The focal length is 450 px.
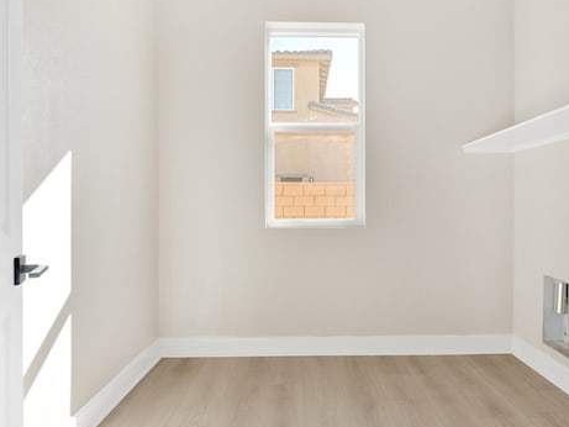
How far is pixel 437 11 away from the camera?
10.2 ft

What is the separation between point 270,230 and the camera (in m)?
3.18

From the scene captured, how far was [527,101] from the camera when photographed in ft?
9.47

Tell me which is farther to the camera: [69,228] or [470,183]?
[470,183]

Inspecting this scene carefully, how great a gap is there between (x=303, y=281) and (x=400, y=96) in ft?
4.85

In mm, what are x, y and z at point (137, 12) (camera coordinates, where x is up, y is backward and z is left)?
(1222, -2825, 888)

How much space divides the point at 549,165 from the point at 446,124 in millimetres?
774

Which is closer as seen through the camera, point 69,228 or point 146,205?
point 69,228

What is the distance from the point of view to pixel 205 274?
3.18m

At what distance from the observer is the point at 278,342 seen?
10.3 ft

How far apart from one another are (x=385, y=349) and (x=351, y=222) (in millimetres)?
923

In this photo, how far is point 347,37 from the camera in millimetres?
3232

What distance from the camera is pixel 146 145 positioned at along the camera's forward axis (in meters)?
2.96

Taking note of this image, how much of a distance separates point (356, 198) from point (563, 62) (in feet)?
4.95

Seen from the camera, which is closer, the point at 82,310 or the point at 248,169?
the point at 82,310

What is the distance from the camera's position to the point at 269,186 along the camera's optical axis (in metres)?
3.22

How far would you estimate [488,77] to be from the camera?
3.11 metres

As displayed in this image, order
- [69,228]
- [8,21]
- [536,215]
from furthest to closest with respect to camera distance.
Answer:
[536,215] > [69,228] > [8,21]

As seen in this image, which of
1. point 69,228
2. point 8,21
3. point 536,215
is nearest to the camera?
point 8,21

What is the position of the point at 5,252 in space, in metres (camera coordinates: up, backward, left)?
(-0.10, -1.16, 0.68)

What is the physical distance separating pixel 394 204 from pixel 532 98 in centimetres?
112

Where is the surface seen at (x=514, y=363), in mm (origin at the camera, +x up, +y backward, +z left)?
(-992, -2872, -1518)

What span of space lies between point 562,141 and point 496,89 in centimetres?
81
